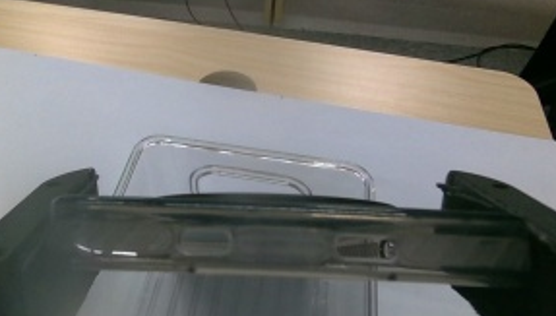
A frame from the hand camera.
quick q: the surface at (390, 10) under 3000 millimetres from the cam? Yes
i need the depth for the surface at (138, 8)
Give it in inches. 62.9 inches
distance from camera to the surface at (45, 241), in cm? 7.4 centimetres
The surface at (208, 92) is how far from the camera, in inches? 12.0 inches
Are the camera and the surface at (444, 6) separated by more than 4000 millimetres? No
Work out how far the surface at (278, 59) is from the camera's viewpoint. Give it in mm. 371 millimetres
